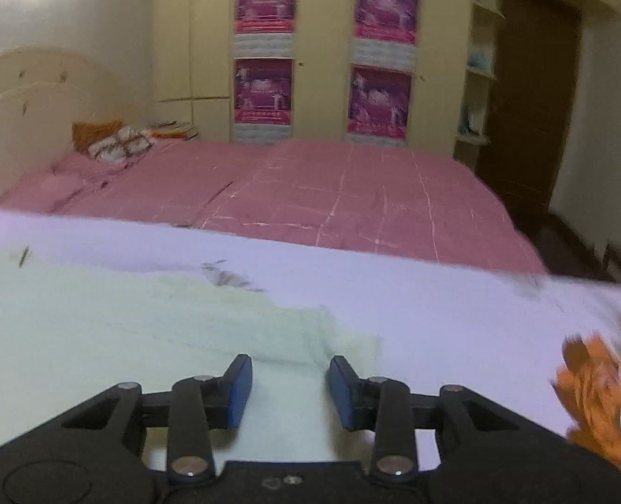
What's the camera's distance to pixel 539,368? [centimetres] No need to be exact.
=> 17 centimetres
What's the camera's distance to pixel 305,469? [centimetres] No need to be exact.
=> 5 centimetres
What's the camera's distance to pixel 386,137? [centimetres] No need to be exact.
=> 221 centimetres
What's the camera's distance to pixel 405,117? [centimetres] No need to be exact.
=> 213 centimetres
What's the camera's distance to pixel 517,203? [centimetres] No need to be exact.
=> 267 centimetres
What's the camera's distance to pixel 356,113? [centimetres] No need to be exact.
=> 216 centimetres
